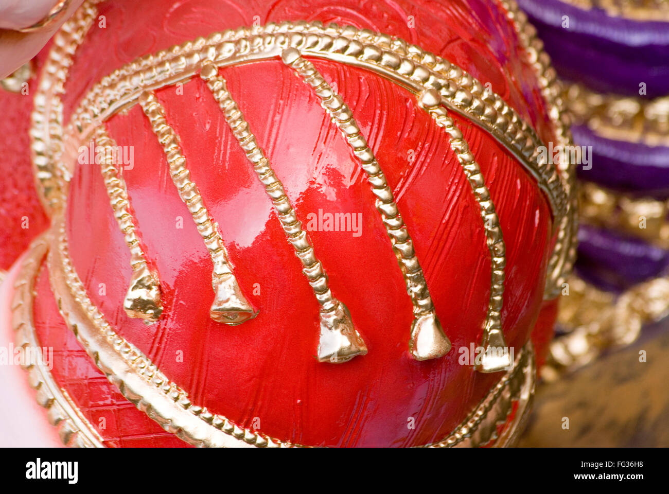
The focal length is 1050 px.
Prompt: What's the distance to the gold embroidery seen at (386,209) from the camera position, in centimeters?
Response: 36.7

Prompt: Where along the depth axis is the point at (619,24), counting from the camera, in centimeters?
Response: 52.4

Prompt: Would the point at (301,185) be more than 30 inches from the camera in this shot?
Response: Nope.

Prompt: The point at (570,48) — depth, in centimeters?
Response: 53.3

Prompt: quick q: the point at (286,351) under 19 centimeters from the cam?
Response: Nope.

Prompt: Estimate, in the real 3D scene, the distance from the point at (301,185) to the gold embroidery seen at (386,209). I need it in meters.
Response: 0.031

